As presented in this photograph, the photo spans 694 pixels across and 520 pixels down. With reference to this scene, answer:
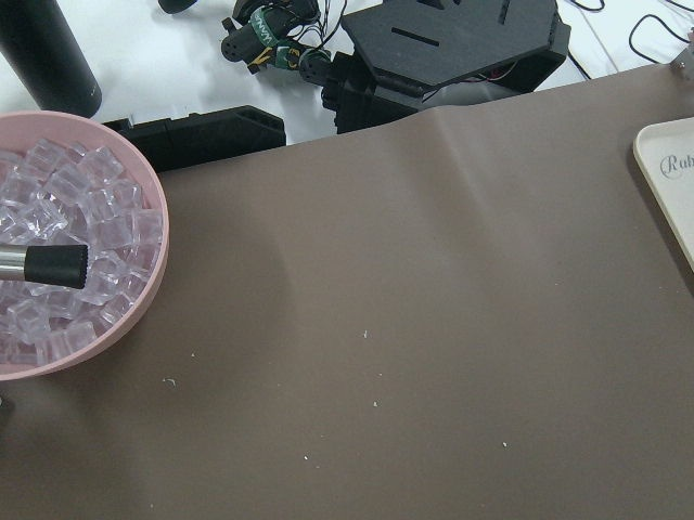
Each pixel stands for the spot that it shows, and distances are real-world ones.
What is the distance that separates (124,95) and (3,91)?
132 mm

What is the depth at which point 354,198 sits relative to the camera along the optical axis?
19.11 inches

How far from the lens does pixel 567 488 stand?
1.366 feet

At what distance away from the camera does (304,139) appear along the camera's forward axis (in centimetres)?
62.6

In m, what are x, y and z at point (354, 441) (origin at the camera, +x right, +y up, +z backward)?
(0.005, -0.145, -0.409)

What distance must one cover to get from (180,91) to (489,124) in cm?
37.6

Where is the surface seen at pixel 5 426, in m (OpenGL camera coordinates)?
(-0.261, -0.125, -0.383)

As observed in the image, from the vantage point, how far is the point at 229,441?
15.67 inches

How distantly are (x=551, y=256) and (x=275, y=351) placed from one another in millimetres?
278

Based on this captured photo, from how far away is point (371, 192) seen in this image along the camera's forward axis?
1.608 feet

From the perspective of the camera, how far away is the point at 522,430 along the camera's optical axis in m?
0.43

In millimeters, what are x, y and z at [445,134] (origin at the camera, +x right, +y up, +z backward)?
(101, 133, -522)

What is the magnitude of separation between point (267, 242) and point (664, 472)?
15.72 inches

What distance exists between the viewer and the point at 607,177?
531 millimetres

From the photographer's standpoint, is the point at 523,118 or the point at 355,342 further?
the point at 523,118

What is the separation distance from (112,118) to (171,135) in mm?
213

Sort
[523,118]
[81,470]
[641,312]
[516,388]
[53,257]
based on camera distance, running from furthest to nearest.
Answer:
1. [523,118]
2. [641,312]
3. [516,388]
4. [81,470]
5. [53,257]

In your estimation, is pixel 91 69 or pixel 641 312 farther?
pixel 91 69

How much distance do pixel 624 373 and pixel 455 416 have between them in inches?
6.51

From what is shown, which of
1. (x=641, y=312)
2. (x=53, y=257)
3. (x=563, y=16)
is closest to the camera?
(x=53, y=257)

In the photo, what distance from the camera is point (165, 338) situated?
0.42 meters

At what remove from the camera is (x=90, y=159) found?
0.39 meters

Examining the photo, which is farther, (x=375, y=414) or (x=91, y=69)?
(x=91, y=69)
